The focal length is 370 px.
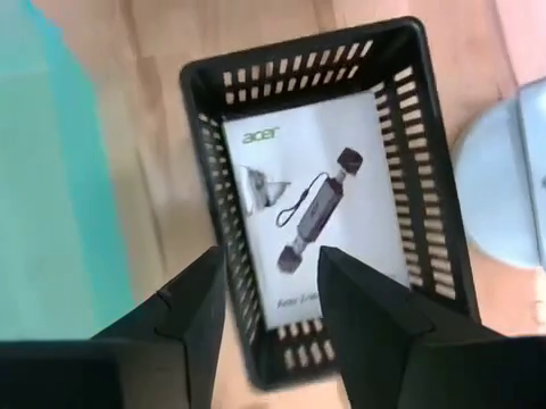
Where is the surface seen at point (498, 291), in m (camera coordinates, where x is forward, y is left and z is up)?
(0.238, -0.138, -0.054)

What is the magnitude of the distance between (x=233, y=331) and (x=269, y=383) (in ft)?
0.171

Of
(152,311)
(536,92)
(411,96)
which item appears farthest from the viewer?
(536,92)

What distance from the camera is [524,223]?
8.97 inches

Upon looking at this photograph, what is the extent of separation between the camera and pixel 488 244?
0.228m

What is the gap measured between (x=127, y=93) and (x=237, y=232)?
106 mm

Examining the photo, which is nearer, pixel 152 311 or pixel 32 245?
pixel 152 311

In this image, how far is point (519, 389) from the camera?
43mm

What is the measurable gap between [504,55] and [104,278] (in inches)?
10.85

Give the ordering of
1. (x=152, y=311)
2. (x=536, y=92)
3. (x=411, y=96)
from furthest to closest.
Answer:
1. (x=536, y=92)
2. (x=411, y=96)
3. (x=152, y=311)

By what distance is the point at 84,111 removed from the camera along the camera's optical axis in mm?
211

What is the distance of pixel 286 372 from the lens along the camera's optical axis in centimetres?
18.2

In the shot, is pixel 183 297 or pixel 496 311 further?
pixel 496 311

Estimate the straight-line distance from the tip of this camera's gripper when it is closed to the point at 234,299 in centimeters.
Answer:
6.8

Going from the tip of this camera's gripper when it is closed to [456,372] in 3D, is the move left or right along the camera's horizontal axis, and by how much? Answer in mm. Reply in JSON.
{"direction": "right", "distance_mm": 23}

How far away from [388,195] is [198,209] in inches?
4.38

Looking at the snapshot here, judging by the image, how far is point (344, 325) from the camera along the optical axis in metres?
0.089

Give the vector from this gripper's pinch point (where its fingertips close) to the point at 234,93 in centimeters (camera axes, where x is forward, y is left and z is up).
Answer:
(8.1, 2.2, 7.6)

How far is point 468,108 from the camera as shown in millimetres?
231

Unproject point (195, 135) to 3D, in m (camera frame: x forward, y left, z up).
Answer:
(0.163, 0.035, 0.031)

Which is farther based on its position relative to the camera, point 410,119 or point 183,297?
point 410,119

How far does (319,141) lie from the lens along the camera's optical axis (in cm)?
21.6

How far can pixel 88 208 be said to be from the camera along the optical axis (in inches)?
8.33

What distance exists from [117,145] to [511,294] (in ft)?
0.839

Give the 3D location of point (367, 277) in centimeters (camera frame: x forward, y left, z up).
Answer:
(8.5, -2.1, -1.7)

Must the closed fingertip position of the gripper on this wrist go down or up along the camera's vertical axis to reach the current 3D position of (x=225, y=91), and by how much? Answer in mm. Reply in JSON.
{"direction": "up", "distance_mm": 75}

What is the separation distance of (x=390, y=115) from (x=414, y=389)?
169 millimetres
